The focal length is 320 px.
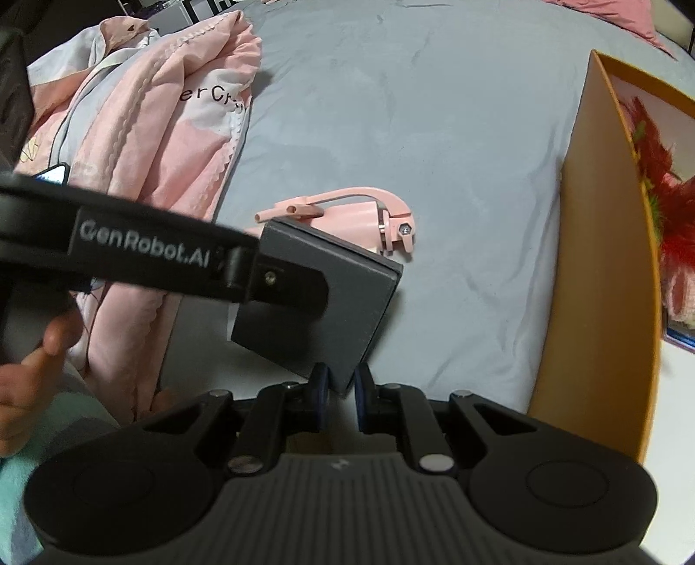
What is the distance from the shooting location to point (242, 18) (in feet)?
0.991

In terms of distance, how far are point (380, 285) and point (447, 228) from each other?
10.3 centimetres

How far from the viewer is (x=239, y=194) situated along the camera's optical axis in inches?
11.11

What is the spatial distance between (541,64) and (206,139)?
1.395 ft

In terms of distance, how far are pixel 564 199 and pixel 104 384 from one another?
1.202 feet

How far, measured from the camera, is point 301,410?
86 mm

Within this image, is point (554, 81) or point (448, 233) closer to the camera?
point (448, 233)

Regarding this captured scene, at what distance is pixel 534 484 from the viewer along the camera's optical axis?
0.146 ft

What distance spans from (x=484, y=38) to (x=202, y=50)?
1.280 feet

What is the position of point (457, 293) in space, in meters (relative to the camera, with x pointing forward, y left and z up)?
(0.191, -0.069, -0.003)

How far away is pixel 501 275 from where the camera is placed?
0.188 m

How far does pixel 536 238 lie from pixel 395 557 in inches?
8.40

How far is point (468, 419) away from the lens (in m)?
0.071

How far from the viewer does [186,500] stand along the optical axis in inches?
1.71

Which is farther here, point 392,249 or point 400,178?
point 400,178

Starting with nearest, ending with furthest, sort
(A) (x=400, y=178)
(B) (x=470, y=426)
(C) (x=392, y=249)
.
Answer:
(B) (x=470, y=426), (C) (x=392, y=249), (A) (x=400, y=178)

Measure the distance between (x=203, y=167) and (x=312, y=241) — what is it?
0.726 ft

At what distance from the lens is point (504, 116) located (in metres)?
0.252

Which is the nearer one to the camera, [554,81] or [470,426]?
[470,426]

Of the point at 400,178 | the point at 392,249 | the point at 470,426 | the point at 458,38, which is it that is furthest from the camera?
the point at 458,38

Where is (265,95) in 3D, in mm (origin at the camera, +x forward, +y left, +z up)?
(363, 100, 251)

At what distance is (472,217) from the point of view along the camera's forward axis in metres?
0.211

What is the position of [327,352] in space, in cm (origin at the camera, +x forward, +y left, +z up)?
(14.2, 0.7, -2.8)
